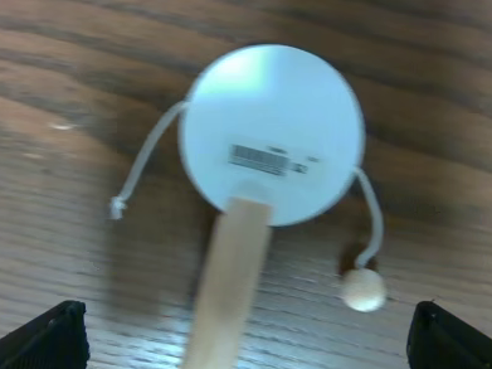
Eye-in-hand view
Query: sideways and vertical correction to aim the gripper at the wooden stick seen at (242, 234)?
Result: Right 0.1 cm and up 1.0 cm.
Query: depth from camera for the wooden stick
Result: 11.1 cm.
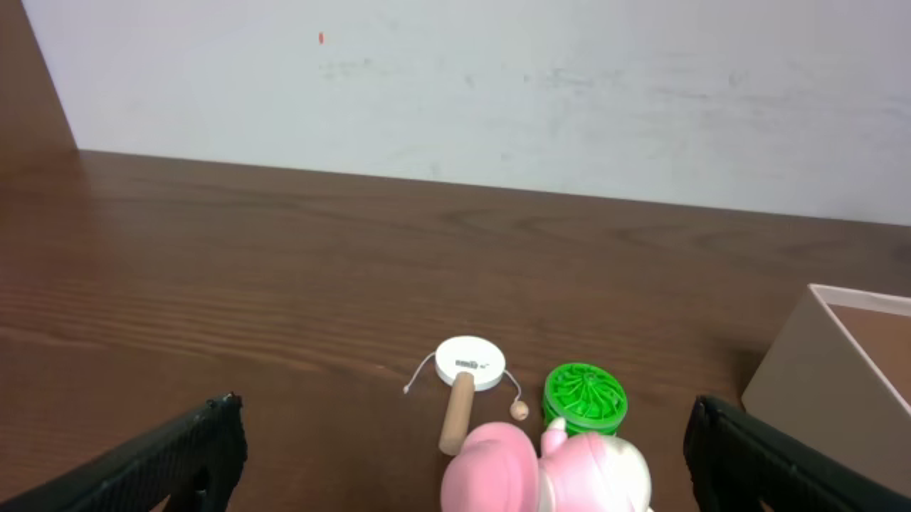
Query: sideways and vertical correction to aim the gripper at the pink-and-white plush toy seen at (590, 477)?
Result: Right 6.4 cm and down 12.2 cm.
Query: depth from camera for the green round ridged toy seen at (584, 391)
Result: 29.2 cm.
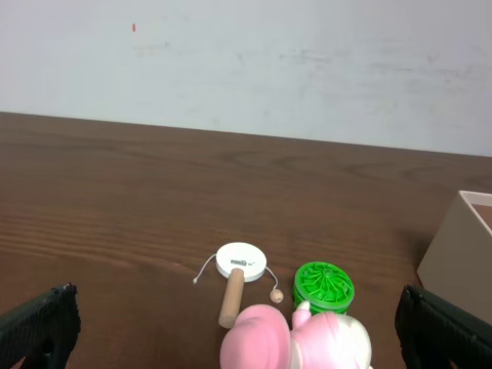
Query: sideways and vertical correction to aim the gripper at the pink toy seen at (325, 343)?
Result: Right 6.3 cm and down 12.2 cm.
Query: depth from camera for the pink toy seen at (325, 343)
Result: 22.3 cm.
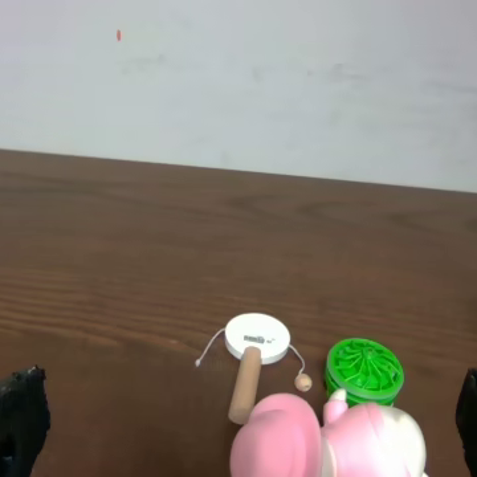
Query: sideways and vertical correction to aim the gripper at the pink-and-white plush toy seen at (369, 444)?
Result: Right 6.4 cm and down 12.2 cm.
Query: depth from camera for the green round ridged toy seen at (363, 365)
Result: 29.2 cm.
